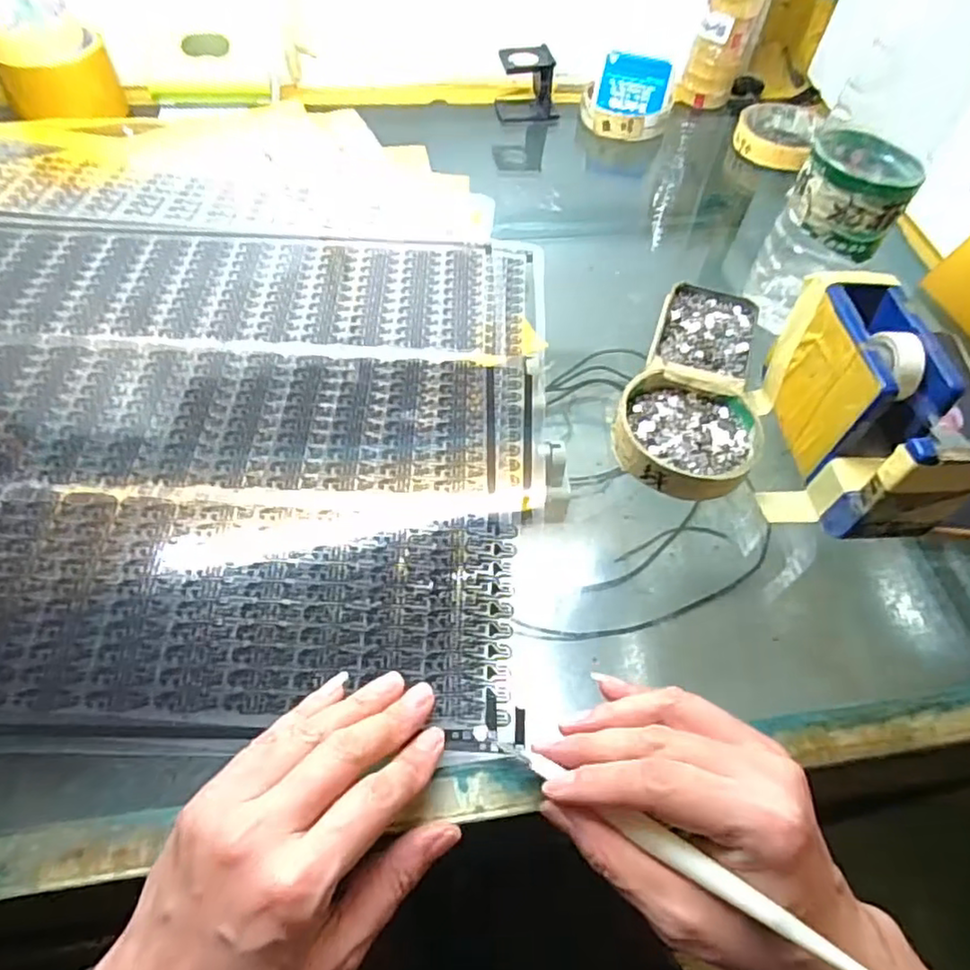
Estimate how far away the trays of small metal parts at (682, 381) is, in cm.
39.4
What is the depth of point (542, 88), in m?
0.57
